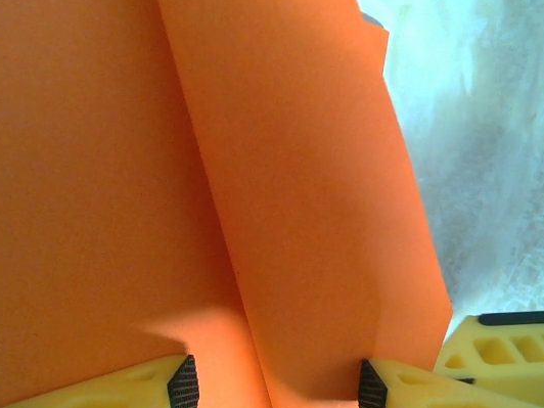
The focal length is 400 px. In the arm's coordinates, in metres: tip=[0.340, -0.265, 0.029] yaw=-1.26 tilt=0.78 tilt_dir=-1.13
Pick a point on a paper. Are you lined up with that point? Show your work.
Paper: pixel (290, 216)
Where the gripper would land if lowered straight down: (277, 376)
Error right in the picture ~ 0.000 m
Error up in the picture ~ 0.041 m
Picture right, in the arm's axes = (cos(yaw), sin(yaw)) = (cos(-1.26), sin(-1.26)) = (0.306, -0.952)
Picture up, in the arm's axes = (-sin(yaw), cos(yaw)) = (0.952, 0.306)
Move = error right * picture right + error up * picture up = 0.000 * (0.306, -0.952) + 0.041 * (0.952, 0.306) = (0.039, 0.013) m
Goal = tip + move = (0.340, -0.265) + (0.039, 0.013) = (0.379, -0.252) m
Length of the move = sqrt(0.039**2 + 0.013**2) = 0.041 m
Lined up (within 0.02 m)? 0.041 >= 0.02, so no
